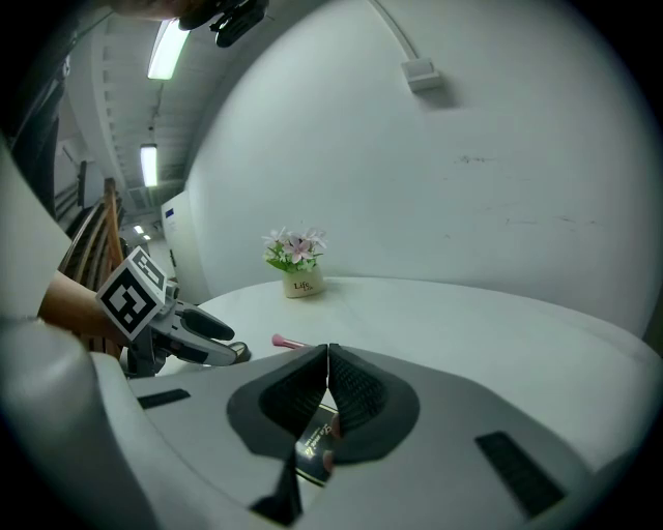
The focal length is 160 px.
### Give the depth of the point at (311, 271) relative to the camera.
422 mm

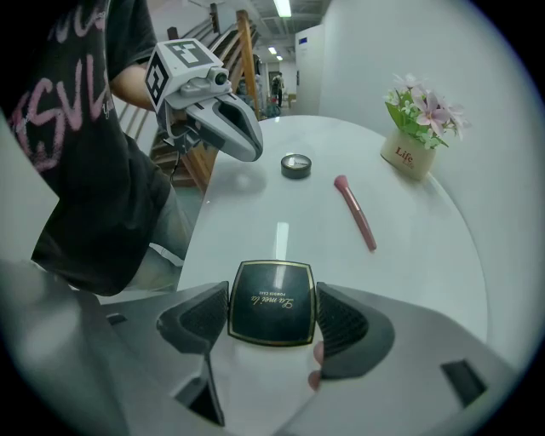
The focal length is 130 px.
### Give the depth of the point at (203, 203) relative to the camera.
183 mm

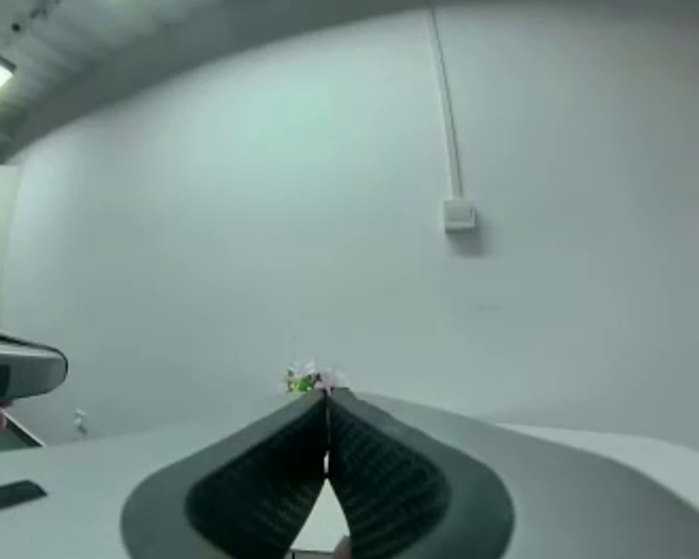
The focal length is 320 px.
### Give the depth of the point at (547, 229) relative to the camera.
833 mm

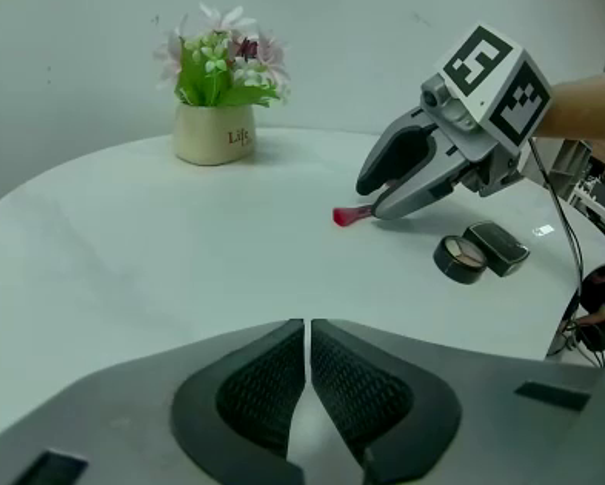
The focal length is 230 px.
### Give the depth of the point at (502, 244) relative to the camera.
205 mm

